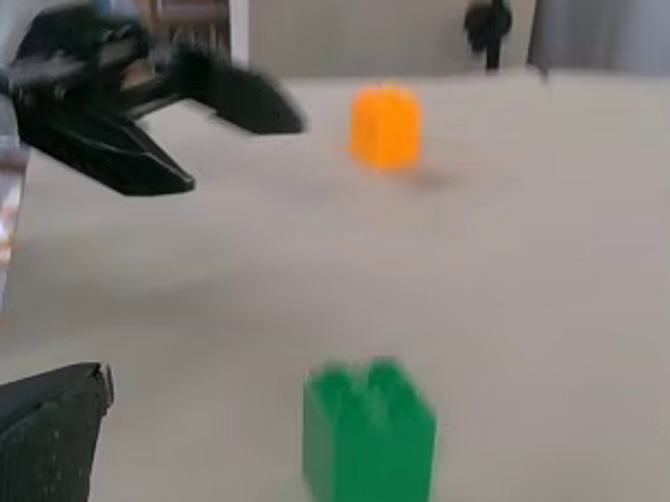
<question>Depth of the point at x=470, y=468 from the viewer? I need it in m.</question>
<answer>About 0.284 metres.</answer>
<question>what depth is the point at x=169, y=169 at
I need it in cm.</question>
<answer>About 33.9 centimetres.</answer>
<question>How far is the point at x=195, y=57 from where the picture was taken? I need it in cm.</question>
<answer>About 39.8 centimetres.</answer>
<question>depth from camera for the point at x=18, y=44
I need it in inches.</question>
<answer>About 14.1 inches.</answer>
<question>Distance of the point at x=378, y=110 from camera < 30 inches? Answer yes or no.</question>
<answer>Yes.</answer>
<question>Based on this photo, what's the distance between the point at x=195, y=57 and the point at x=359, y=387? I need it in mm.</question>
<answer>About 203 millimetres.</answer>
